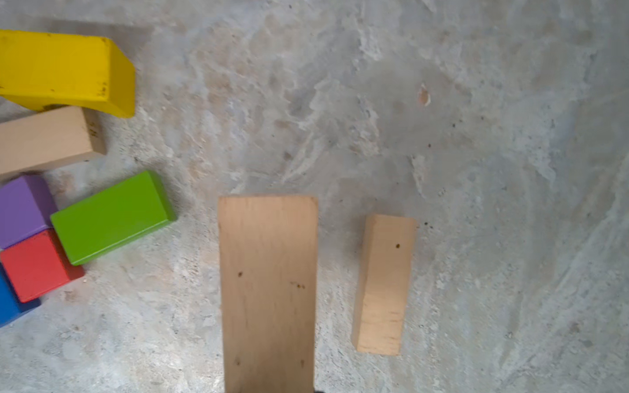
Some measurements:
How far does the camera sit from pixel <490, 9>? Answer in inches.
Depth: 8.1 in.
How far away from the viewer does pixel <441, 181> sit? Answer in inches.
Somewhere near 7.7 in.
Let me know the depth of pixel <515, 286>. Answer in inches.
Looks like 7.9 in.
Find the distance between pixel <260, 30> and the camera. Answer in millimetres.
The depth is 184 mm.
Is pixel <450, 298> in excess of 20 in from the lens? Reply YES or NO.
NO
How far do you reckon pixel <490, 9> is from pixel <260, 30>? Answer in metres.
It comes to 0.135 m.
